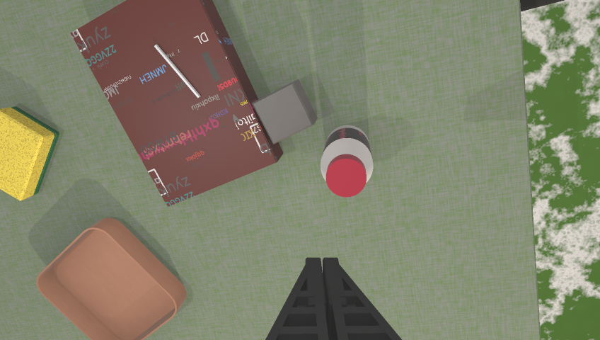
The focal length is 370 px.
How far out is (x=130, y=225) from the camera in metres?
0.430

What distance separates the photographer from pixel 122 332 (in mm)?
475

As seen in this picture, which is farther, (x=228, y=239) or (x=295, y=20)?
(x=228, y=239)

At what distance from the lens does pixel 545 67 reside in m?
1.086

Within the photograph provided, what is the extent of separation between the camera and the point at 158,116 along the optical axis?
0.350 m

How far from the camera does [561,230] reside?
4.003ft

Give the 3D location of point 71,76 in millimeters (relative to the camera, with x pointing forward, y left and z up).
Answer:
(386, 238, 97)

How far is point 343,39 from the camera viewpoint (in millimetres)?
341

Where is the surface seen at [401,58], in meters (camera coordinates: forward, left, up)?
(0.339, -0.093, 0.102)

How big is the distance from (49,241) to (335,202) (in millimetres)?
351

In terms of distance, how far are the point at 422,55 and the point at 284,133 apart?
0.471ft

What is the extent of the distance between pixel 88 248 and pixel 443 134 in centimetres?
41.9

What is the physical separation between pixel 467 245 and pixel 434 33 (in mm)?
213

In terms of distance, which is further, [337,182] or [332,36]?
[332,36]

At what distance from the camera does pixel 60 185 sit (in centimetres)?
42.6

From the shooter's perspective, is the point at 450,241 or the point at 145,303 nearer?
the point at 450,241

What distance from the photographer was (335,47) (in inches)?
13.53
